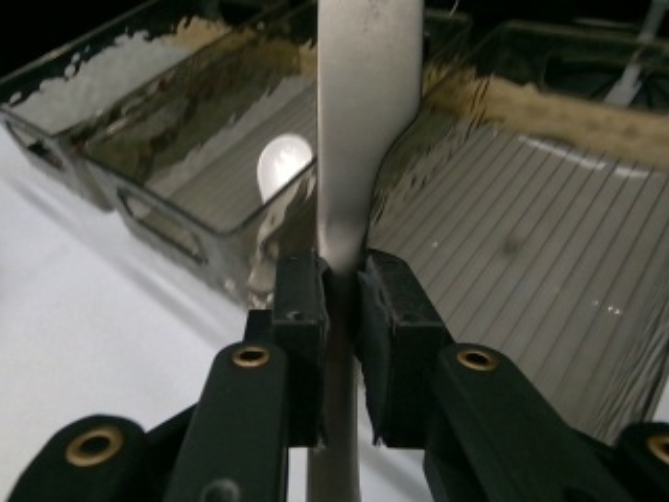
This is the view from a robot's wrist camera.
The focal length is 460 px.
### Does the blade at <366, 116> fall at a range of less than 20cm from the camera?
Yes

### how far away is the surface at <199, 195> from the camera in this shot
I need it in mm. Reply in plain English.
From the lens, the surface at <199, 195> is about 362mm away.

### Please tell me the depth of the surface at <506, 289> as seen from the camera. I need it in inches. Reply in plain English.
The surface at <506, 289> is at a depth of 10.7in.

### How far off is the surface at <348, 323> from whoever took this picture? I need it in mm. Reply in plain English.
Measured from the camera, the surface at <348, 323> is 96mm away.

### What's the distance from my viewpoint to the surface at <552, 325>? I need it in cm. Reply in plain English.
The distance from the camera to the surface at <552, 325> is 25.6cm.

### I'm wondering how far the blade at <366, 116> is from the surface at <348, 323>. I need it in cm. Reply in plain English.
A string stretched from the surface at <348, 323> to the blade at <366, 116> would measure 4.2cm.

